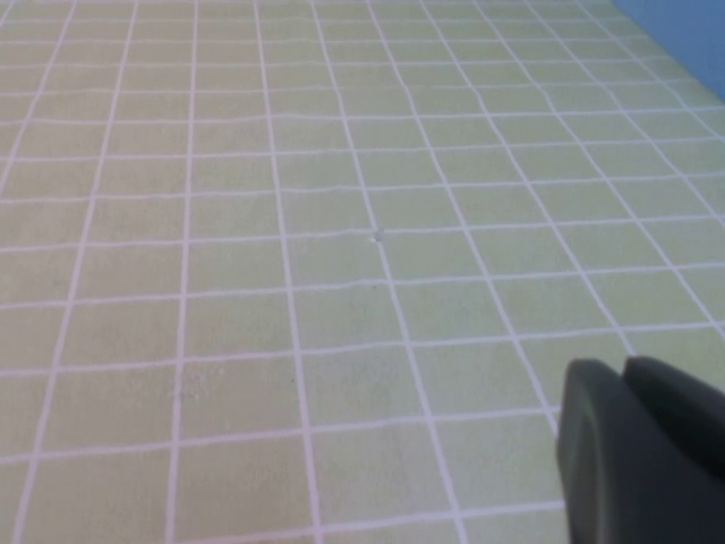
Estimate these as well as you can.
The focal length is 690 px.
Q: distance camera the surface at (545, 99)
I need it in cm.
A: 51.9
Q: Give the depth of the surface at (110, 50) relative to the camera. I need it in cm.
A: 49.7
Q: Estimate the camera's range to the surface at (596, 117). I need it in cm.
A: 50.7
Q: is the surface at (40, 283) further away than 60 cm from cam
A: no
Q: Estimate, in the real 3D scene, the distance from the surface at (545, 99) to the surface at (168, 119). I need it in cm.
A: 27.5
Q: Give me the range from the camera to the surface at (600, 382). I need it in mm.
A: 105
